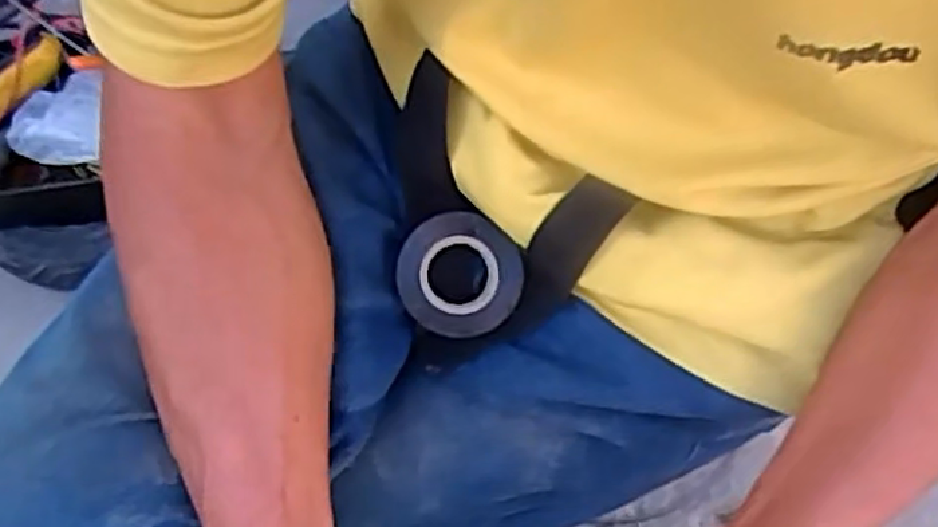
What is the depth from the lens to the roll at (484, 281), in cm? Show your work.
Edges: (460, 210), (460, 340)
True span across the line of sight ≈ 6.6 cm
Apparent span = 340 - 210 = 130 px
Focal length ≈ 910 px
Depth = focal length × true span / apparent span = 910 × 6.6 / 130 = 46.2 cm
